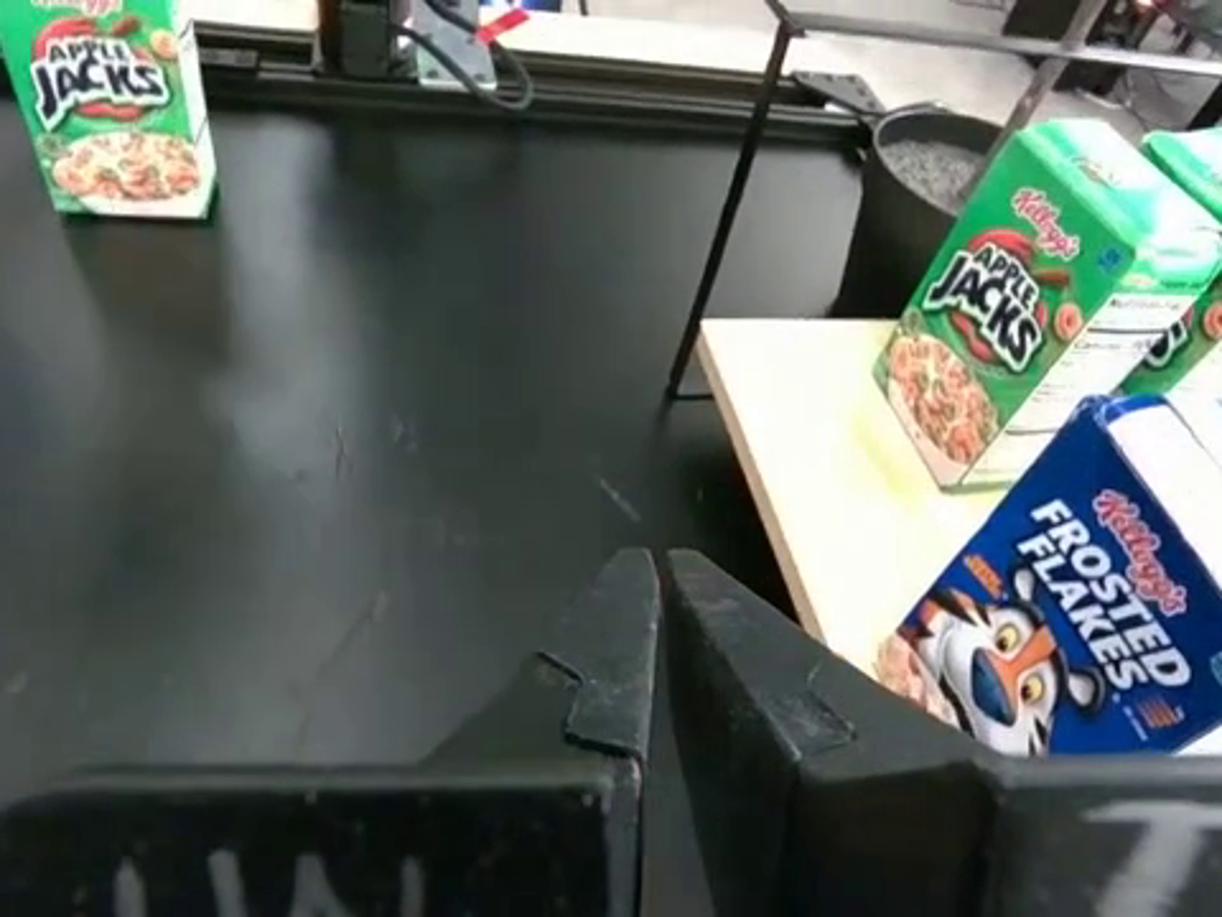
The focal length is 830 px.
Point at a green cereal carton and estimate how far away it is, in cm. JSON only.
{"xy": [1085, 250], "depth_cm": 26.4}
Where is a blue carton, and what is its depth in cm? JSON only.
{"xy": [1123, 627], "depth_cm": 18.3}
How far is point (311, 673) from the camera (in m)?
0.290
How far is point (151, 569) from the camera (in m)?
0.305
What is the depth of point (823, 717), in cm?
6.3
